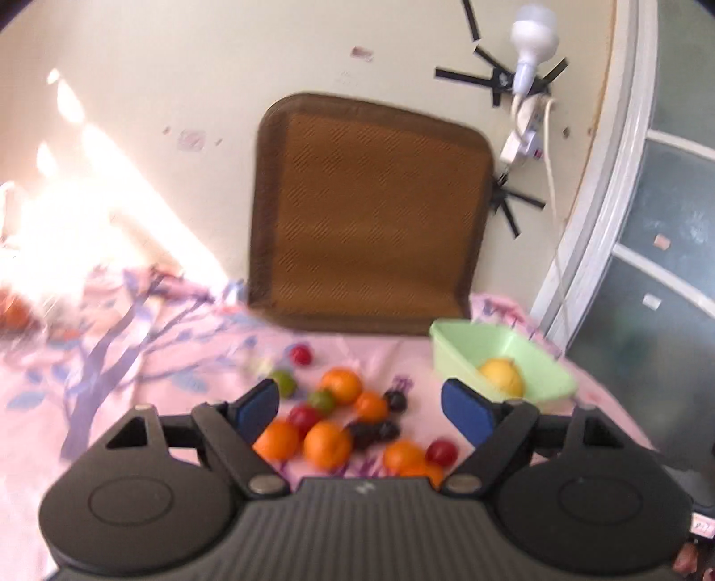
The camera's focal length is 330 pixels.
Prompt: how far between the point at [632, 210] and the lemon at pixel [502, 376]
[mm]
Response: 524

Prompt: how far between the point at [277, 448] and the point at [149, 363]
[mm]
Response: 166

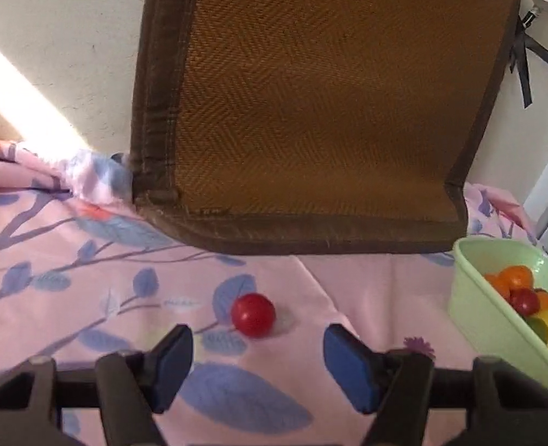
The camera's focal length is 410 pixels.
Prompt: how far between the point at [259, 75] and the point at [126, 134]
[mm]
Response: 120

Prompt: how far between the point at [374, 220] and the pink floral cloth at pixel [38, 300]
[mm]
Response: 297

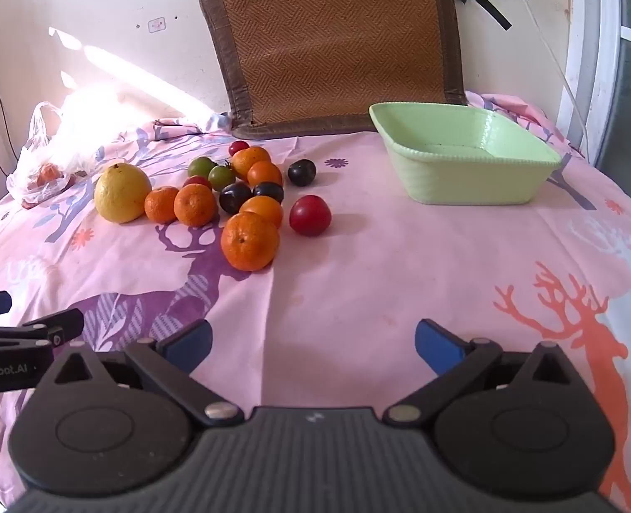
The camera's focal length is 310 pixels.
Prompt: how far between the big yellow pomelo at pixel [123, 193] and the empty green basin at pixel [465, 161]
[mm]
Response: 299

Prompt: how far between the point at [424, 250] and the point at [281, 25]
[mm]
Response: 405

